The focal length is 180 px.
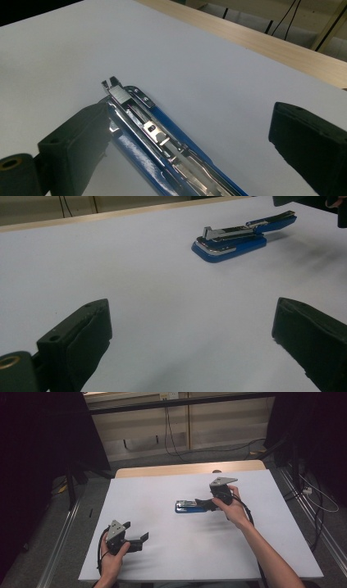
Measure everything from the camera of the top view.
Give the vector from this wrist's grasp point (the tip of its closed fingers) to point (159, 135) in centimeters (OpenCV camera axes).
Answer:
(-2.0, 2.5, 3.2)

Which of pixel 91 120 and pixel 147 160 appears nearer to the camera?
pixel 91 120

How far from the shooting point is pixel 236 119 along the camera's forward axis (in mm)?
190

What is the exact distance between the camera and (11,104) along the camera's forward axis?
0.22m

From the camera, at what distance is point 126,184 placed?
0.15m

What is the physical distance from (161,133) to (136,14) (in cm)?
30.2

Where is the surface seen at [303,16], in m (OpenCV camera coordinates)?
(0.792, -0.495, 1.075)

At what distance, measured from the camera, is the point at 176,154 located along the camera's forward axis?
0.437 feet

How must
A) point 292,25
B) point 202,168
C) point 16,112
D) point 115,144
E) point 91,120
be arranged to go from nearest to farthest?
1. point 91,120
2. point 202,168
3. point 115,144
4. point 16,112
5. point 292,25

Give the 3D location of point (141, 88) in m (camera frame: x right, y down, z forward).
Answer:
(-0.040, -0.011, 0.225)

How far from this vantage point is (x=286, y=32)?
45.38 inches

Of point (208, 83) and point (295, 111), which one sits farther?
point (208, 83)

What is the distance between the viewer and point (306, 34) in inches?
44.25

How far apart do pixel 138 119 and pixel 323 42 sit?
1383 millimetres

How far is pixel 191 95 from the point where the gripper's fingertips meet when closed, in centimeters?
10.4

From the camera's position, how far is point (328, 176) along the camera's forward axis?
0.06m

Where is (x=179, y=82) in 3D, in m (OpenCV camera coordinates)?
(0.008, -0.020, 0.230)

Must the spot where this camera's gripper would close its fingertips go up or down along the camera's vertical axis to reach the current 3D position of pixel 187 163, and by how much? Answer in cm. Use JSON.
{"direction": "down", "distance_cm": 4.1}

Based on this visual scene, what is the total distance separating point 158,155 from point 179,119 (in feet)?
0.19

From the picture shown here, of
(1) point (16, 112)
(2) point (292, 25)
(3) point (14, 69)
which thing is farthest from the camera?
(2) point (292, 25)

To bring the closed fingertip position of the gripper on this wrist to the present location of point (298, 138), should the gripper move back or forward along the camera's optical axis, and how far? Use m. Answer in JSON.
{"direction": "back", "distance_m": 0.039}

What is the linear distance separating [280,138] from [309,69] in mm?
252

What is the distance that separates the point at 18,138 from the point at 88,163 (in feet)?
0.57

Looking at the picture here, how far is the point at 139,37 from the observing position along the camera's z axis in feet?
1.01

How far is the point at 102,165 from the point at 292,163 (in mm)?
147

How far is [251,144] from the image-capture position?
0.17 meters

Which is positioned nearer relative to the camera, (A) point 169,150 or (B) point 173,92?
(A) point 169,150
